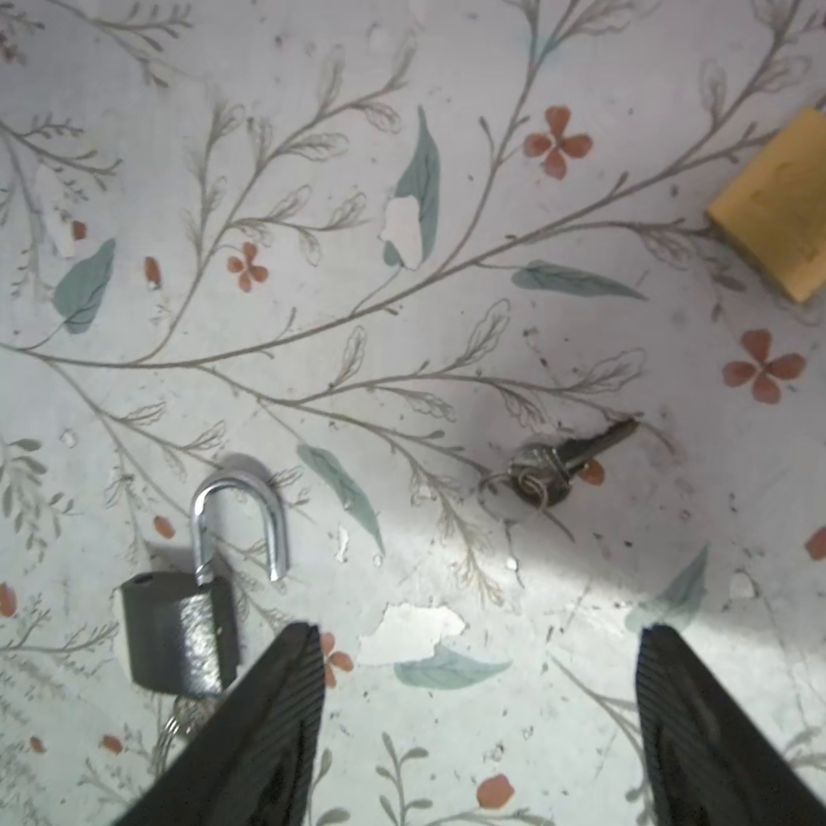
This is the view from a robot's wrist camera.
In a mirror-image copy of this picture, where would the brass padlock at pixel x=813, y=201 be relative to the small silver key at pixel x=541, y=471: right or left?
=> left
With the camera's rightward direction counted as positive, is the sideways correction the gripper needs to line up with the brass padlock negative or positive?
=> positive
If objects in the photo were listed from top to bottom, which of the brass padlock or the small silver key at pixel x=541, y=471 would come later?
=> the small silver key
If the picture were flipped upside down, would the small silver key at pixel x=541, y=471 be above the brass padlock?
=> yes
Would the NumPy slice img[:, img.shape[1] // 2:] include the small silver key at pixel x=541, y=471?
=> yes
